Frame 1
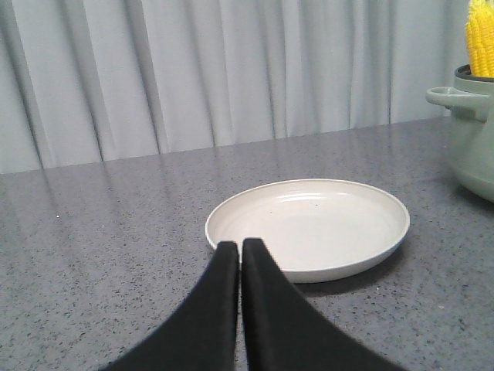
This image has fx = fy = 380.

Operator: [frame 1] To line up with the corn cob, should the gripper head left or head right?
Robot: right
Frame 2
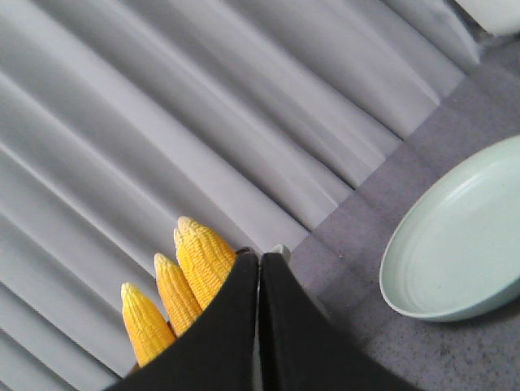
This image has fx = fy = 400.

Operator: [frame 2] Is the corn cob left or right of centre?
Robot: left
